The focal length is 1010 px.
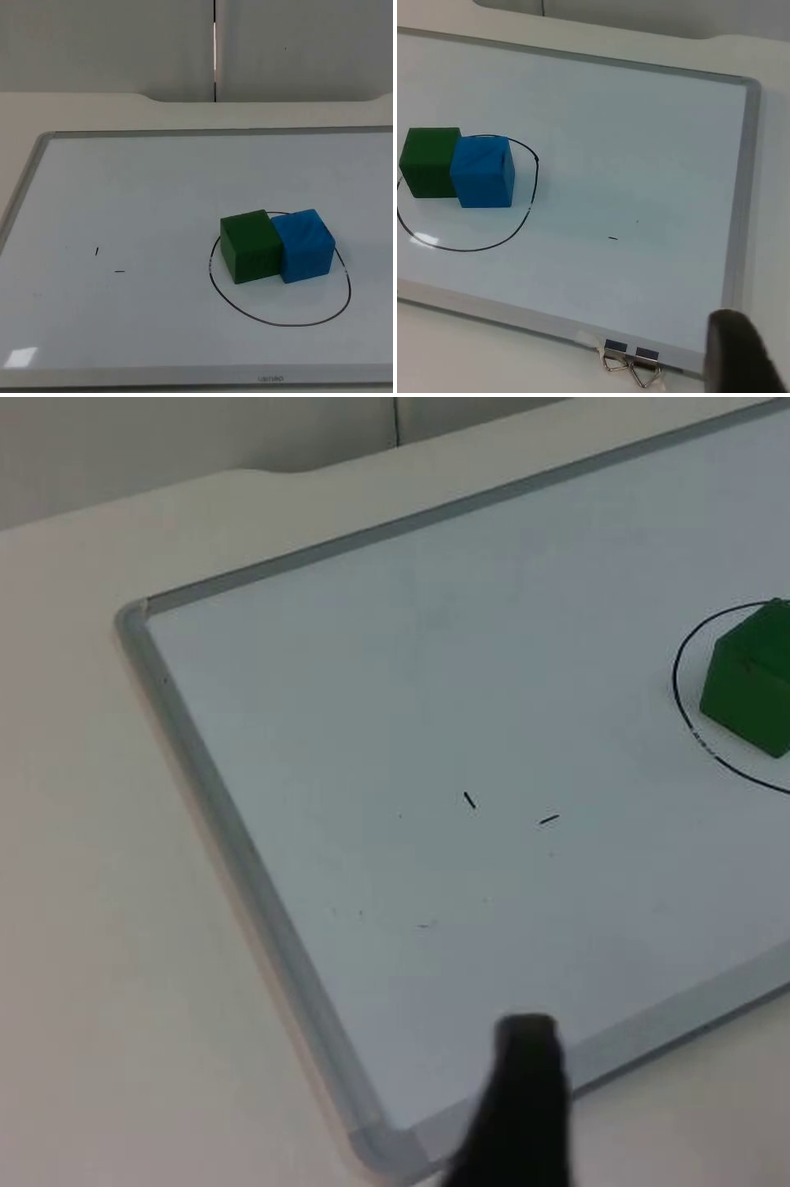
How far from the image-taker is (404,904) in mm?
465

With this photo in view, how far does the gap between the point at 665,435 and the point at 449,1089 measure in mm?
520

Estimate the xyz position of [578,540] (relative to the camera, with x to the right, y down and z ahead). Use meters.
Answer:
(0.117, -0.160, 0.647)

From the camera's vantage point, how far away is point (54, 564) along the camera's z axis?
665mm

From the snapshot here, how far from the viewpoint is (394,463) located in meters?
0.727

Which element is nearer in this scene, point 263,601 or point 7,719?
point 7,719

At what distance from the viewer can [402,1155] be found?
1.269 feet

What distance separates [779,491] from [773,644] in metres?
0.228

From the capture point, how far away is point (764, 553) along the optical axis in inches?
24.56

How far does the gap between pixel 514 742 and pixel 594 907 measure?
0.112 metres

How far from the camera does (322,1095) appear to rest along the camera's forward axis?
1.331 ft

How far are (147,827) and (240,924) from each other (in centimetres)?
8.0

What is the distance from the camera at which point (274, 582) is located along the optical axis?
63.7 cm

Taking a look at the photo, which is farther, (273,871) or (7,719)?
(7,719)

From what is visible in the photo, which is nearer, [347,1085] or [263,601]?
[347,1085]

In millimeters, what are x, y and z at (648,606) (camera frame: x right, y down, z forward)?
(150, -110, 598)

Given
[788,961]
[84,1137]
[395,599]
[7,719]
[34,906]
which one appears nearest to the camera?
[84,1137]

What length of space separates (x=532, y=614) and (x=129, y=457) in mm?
306

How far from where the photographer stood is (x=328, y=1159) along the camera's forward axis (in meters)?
0.389

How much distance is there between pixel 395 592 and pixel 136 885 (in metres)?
0.250

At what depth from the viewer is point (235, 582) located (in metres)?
0.639

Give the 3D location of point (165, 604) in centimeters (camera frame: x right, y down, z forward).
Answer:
(-14.1, -11.6, 62.9)

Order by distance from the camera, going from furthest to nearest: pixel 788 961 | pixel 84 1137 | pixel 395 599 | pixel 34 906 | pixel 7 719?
pixel 395 599 → pixel 7 719 → pixel 34 906 → pixel 788 961 → pixel 84 1137
